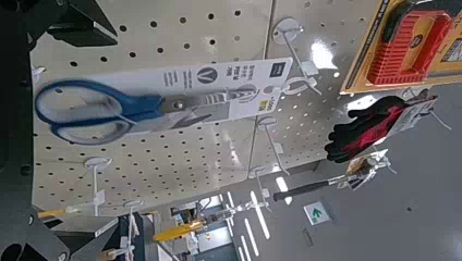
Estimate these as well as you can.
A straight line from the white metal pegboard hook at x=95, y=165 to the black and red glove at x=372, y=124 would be 45.0 cm long.
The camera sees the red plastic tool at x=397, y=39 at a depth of 22.7 cm.
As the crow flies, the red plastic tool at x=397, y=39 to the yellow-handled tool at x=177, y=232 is 44.9 cm.
